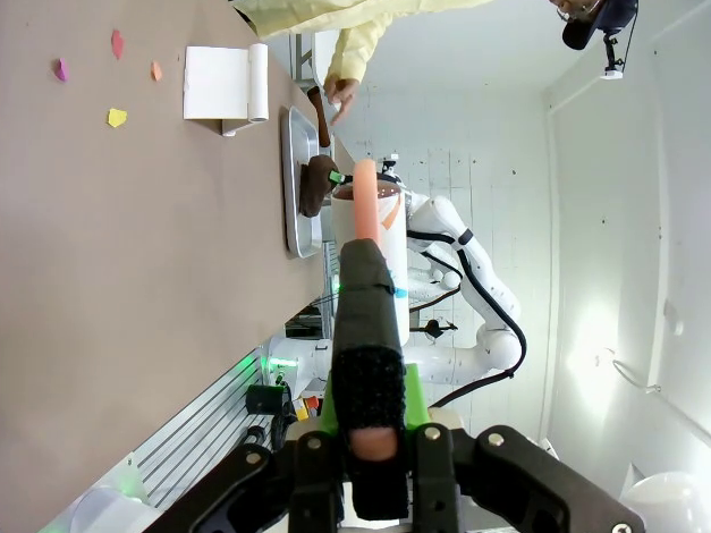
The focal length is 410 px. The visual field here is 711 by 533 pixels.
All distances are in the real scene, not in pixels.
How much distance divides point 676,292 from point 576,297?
1.575 meters

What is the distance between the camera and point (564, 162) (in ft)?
11.990

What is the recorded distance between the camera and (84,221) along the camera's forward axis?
0.297 meters

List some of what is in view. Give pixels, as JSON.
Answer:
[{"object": "black-sleeved rod", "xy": [364, 288]}]

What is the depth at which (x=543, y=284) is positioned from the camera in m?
4.092

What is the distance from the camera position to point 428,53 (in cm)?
347.7

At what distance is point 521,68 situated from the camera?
347.5 centimetres

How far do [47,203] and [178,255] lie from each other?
214 mm

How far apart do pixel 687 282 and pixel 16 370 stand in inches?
106.24

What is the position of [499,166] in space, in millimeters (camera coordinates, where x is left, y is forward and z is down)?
(-1531, 4110, -1085)

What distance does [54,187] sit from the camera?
259mm

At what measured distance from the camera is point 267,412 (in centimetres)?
100.4

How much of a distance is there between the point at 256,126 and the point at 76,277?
0.523m

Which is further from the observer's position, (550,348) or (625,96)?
(550,348)

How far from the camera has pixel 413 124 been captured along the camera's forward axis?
425.0cm

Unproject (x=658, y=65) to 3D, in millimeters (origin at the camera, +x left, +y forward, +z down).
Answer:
(-1891, 1854, -1304)

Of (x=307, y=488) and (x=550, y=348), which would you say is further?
(x=550, y=348)

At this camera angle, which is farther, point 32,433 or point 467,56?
point 467,56
